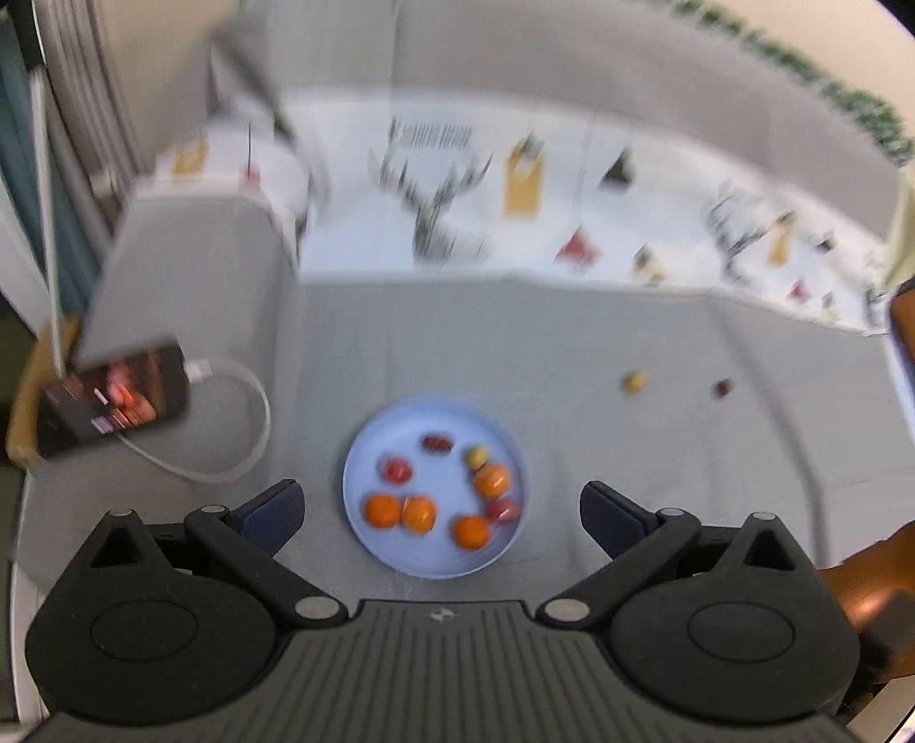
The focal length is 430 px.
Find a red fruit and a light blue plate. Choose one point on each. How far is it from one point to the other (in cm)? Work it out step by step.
Red fruit: pixel (503, 512), depth ≈ 43.7 cm
Light blue plate: pixel (395, 432), depth ≈ 47.6 cm
Difference in the image plane ≈ 14.4 cm
Depth difference = 47.6 - 43.7 = 3.9 cm
Total distance = sqrt(difference in the image plane^2 + depth difference^2) = sqrt(14.4^2 + 3.9^2) = 14.9 cm
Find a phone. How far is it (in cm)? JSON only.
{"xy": [141, 388], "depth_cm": 28.9}
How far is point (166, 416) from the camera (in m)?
0.287
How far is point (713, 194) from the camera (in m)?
0.639
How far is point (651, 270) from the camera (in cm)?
68.7
